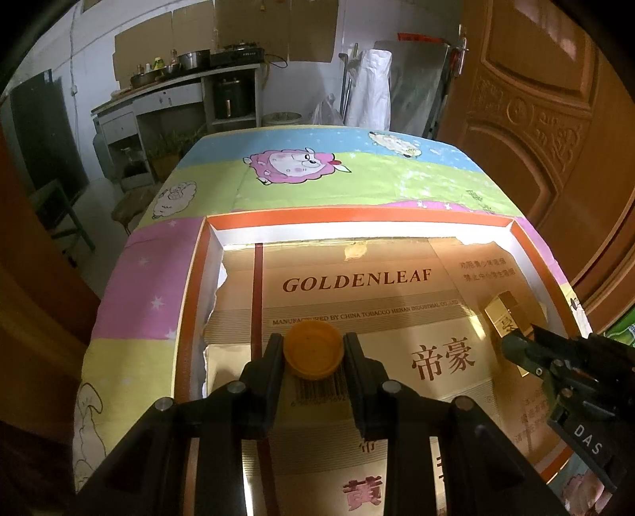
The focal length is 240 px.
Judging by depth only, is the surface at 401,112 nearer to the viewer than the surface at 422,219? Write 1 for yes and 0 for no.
0
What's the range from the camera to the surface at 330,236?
About 19.0cm.
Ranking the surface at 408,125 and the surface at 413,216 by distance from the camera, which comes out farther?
The surface at 408,125.
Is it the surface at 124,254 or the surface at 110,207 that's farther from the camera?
The surface at 110,207.
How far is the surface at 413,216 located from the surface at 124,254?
About 26.1cm.
